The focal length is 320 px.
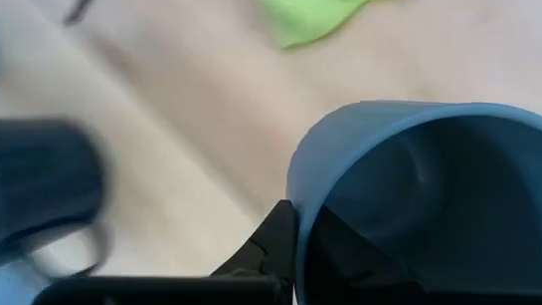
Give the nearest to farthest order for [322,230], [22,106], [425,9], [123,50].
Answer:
[322,230]
[425,9]
[123,50]
[22,106]

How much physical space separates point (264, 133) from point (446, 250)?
9.72 inches

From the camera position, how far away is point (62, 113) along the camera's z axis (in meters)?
0.436

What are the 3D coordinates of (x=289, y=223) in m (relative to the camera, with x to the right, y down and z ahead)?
(0.005, 0.018, 0.082)

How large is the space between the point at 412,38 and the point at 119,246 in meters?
0.435

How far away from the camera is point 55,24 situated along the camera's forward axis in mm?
427

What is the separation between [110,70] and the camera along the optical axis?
410mm

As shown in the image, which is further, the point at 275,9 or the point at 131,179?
the point at 131,179

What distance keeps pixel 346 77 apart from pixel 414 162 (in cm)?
19.2

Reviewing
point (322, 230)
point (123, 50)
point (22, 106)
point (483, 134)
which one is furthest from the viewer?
point (22, 106)

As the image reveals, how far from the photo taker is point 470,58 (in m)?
0.305

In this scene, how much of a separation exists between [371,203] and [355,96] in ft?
0.633

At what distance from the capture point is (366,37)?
32.7cm

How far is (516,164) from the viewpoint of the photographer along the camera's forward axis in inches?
4.63

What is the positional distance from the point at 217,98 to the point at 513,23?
0.299 metres

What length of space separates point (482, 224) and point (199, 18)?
34.6 cm

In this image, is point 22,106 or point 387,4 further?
point 22,106

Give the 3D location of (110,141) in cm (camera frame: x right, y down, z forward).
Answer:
(-21.1, -1.5, 42.0)

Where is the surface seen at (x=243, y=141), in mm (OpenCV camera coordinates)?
(-32, -13, 372)

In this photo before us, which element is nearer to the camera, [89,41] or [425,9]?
[425,9]

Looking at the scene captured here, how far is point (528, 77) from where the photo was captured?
0.966 ft

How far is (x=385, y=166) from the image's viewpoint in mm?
164

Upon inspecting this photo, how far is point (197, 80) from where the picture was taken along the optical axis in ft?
1.247
